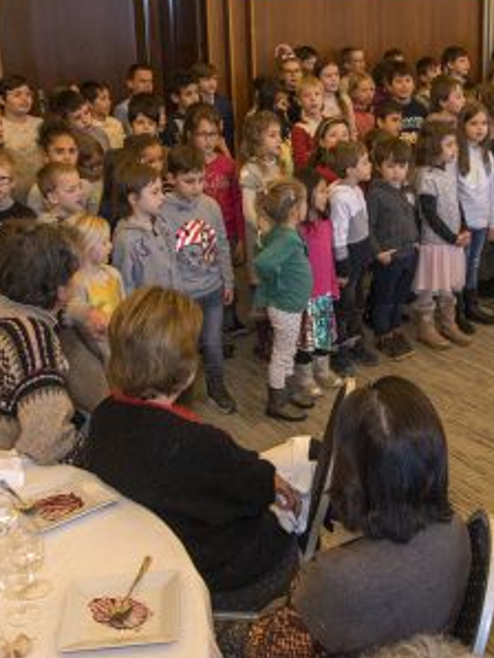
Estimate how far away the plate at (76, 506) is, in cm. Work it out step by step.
Edges: (26, 517), (112, 491)
Real span ≈ 23.4 cm
Apparent span = sqrt((112 - 26)^2 + (517 - 491)^2) = 90 px
Focal length ≈ 930 px
Distance = focal length * real span / apparent span = 930 * 23.4 / 90 = 241.8 cm
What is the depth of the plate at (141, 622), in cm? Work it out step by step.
Edges: (57, 626), (182, 615)
Real span ≈ 26.7 cm
Apparent span = sqrt((182 - 57)^2 + (626 - 615)^2) = 125 px
Distance = focal length * real span / apparent span = 930 * 26.7 / 125 = 198.6 cm
